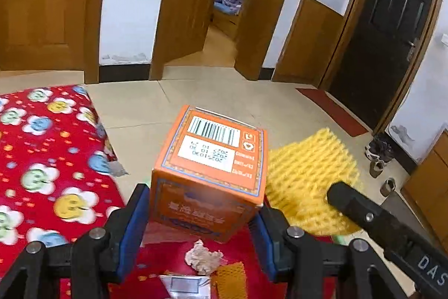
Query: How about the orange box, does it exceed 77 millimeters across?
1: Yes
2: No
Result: 2
